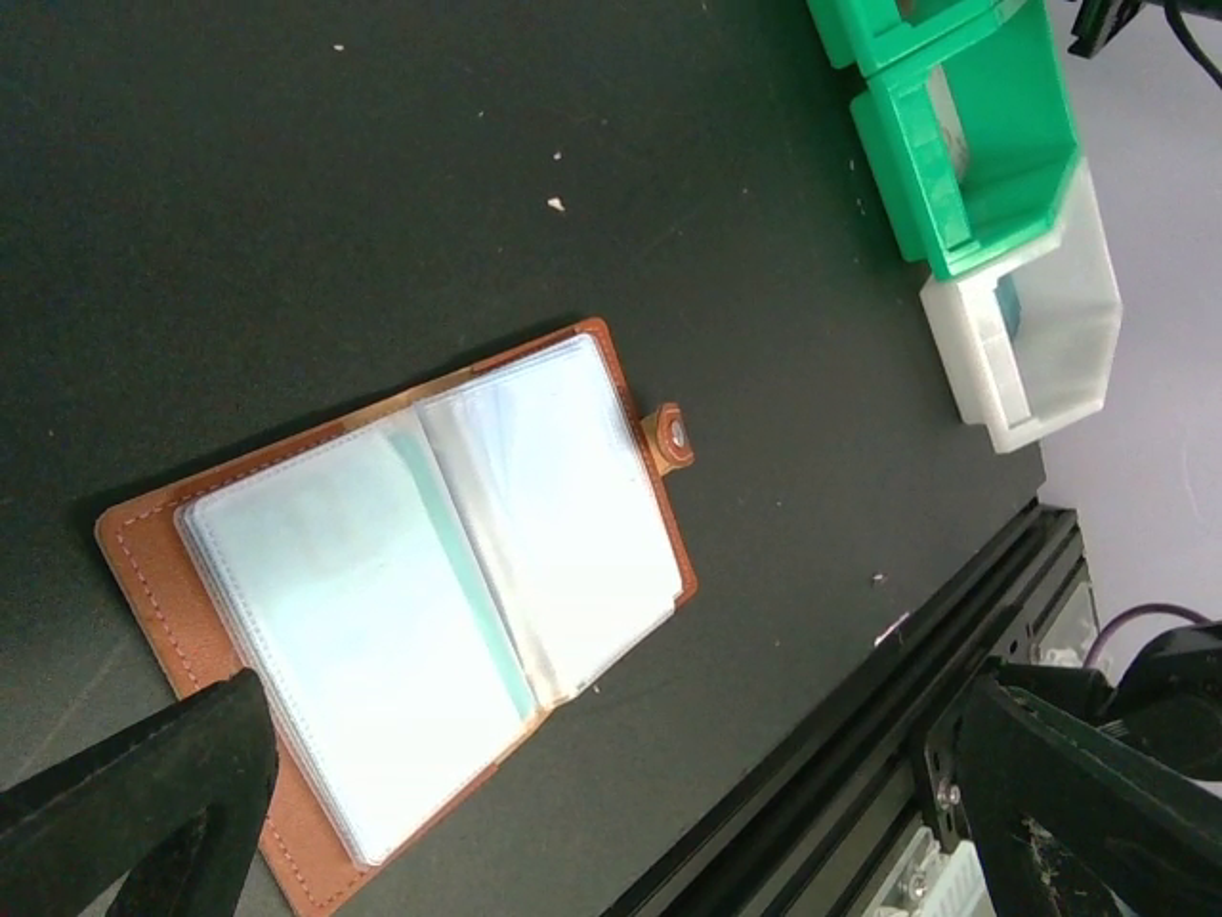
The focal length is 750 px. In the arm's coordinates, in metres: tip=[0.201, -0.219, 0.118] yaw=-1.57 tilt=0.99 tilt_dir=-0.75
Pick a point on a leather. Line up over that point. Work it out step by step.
Leather: pixel (138, 535)
Where the gripper would land: (290, 680)
Offset right in the picture ≈ -0.032 m
Offset up in the picture ≈ 0.030 m
Picture right, in the arm's axes = (cos(yaw), sin(yaw)) = (cos(-1.57), sin(-1.57)) = (0.001, -1.000)
Picture up, in the arm's axes = (-sin(yaw), cos(yaw)) = (1.000, 0.001)
Move = offset right × picture right + offset up × picture up = -0.032 × (0.001, -1.000) + 0.030 × (1.000, 0.001) = (0.030, 0.032) m
Target = tip + move = (0.201, -0.219) + (0.030, 0.032) = (0.231, -0.187) m
Distance to move = √(0.030² + 0.032²) = 0.044 m
Lined up before the move (within 0.02 m)? 0.044 ≥ 0.02, so no
